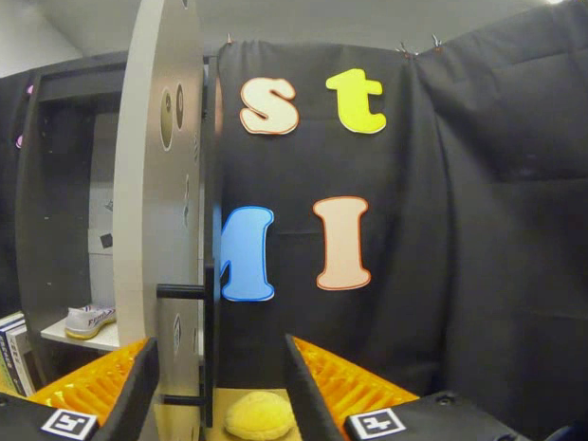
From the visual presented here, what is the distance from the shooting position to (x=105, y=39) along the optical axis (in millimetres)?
1573

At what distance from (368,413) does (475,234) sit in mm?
855

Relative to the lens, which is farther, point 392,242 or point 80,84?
point 392,242

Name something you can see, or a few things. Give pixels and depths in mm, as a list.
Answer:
- cabinet [58,216]: 543 mm

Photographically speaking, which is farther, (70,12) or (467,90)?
(70,12)

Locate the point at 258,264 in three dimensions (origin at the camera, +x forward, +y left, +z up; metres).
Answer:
(0.857, 0.097, -0.140)

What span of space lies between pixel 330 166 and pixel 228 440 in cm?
87.2

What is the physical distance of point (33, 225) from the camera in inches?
17.48

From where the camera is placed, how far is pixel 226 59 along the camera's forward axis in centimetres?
88.8

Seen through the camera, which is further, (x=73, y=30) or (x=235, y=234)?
(x=73, y=30)

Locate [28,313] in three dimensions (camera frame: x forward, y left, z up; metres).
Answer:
(0.403, 0.486, -0.210)

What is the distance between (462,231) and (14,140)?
1485 mm

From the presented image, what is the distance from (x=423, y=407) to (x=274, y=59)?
108.0cm

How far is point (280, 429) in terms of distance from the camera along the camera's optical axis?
0.55m

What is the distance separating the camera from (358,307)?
87.1 cm

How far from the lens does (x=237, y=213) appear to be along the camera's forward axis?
2.804ft

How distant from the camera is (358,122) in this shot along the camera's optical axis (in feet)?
2.98

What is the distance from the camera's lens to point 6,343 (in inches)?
17.88
